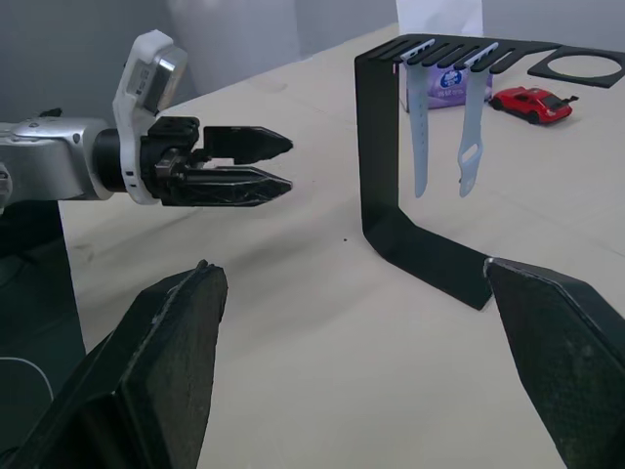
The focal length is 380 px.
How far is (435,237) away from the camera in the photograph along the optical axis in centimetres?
33.7

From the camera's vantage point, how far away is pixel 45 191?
0.27 metres

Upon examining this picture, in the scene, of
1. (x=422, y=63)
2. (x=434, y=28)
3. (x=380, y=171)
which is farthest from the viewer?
(x=434, y=28)

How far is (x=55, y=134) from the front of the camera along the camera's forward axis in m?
0.26

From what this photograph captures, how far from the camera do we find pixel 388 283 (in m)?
0.31

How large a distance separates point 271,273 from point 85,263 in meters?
0.20

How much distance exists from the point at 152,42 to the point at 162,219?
0.22 metres

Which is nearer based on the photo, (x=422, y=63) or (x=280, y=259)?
(x=422, y=63)

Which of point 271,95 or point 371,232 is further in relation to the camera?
point 271,95

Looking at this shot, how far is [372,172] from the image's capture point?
30.7cm

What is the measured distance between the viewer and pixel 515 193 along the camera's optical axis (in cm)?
36.8

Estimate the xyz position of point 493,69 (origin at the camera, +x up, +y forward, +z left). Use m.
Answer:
(0.086, 0.200, -0.096)

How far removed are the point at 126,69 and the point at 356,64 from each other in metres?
0.15

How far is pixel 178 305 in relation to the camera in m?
0.07

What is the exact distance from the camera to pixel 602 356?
6.0 centimetres

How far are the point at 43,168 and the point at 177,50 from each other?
125mm

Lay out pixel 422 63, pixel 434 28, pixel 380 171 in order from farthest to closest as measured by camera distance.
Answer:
pixel 434 28 > pixel 380 171 > pixel 422 63

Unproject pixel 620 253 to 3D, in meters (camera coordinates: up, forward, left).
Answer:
(-0.016, 0.291, -0.238)

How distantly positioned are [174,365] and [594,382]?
0.229 feet

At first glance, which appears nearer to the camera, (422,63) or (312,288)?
(422,63)

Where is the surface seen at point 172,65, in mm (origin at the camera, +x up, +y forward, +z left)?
(108, 247, 91)

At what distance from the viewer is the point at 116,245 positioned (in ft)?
1.33

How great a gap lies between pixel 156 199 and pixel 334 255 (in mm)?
155
